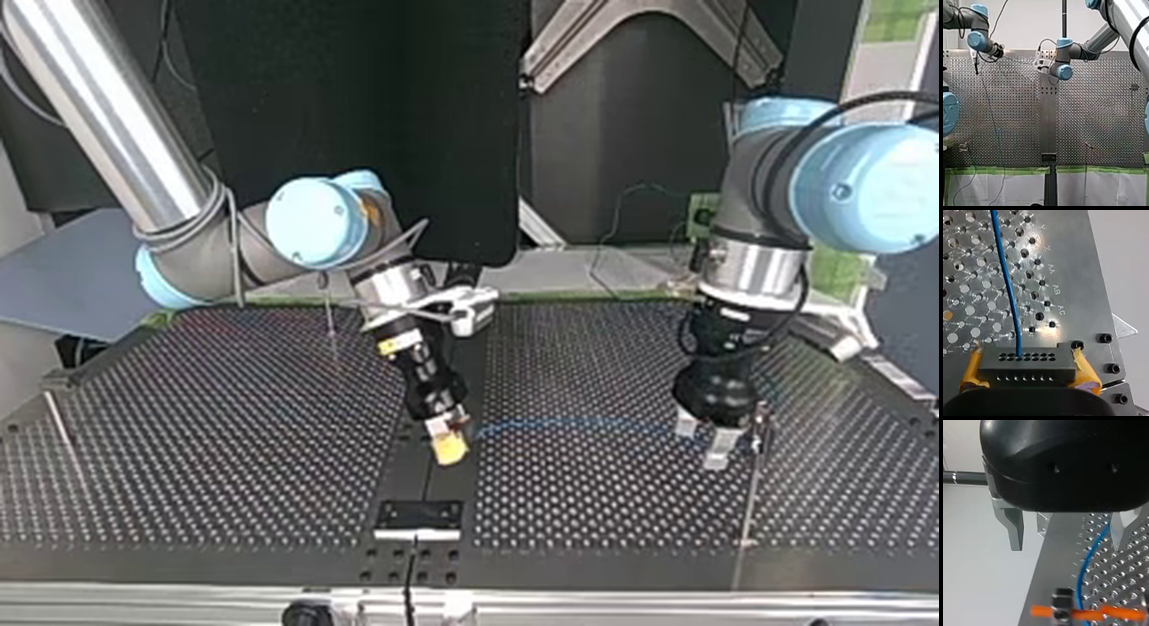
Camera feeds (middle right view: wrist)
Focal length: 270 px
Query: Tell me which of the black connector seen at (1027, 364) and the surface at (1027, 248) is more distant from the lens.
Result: The surface at (1027, 248).
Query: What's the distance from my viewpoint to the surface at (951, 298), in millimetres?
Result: It's 225 millimetres away.
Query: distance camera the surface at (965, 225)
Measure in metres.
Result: About 0.232 metres from the camera.
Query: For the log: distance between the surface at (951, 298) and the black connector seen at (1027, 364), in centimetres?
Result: 13.8 centimetres
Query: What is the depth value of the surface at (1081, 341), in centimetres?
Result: About 25.4 centimetres.
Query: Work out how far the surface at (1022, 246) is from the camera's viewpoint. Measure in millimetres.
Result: Close to 246 millimetres.
